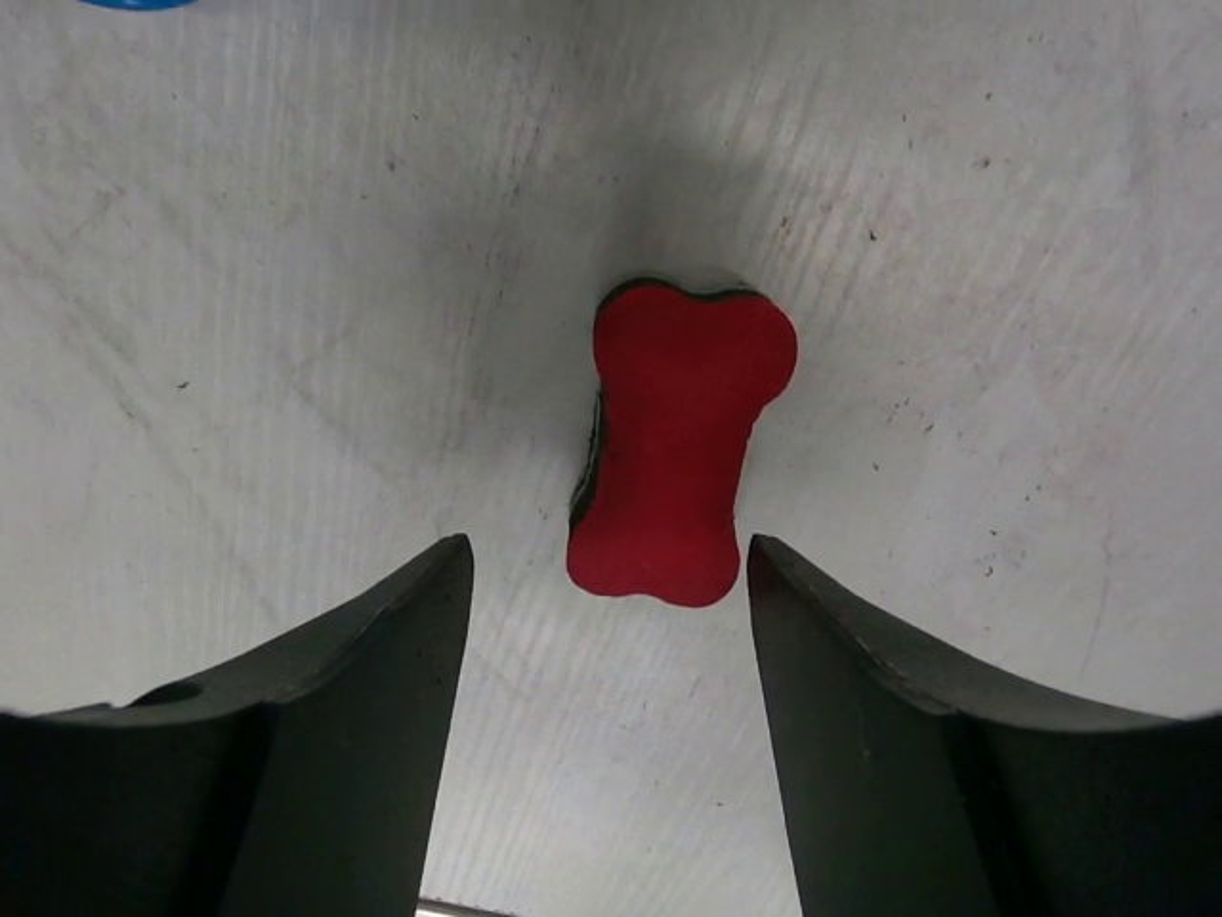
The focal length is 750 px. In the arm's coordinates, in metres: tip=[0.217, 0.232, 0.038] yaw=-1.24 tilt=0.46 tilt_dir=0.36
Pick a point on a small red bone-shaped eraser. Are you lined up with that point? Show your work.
Small red bone-shaped eraser: at (678, 449)
Spot straight below the gripper: (607, 529)
Error right in the image ≈ 0.014 m
Error up in the image ≈ 0.019 m
Image right, in the arm's axes = (cos(yaw), sin(yaw)) = (cos(-1.24), sin(-1.24)) = (0.325, -0.946)
Image up, in the arm's axes = (-sin(yaw), cos(yaw)) = (0.946, 0.325)
Move = error right · image right + error up · image up = 0.014 · (0.325, -0.946) + 0.019 · (0.946, 0.325) = (0.023, -0.007) m
Goal = tip + move = (0.217, 0.232) + (0.023, -0.007) = (0.240, 0.225) m
Length of the move = √(0.023² + (-0.007)²) = 0.024 m
Lined up (within 0.02 m)? 0.024 ≥ 0.02, so no
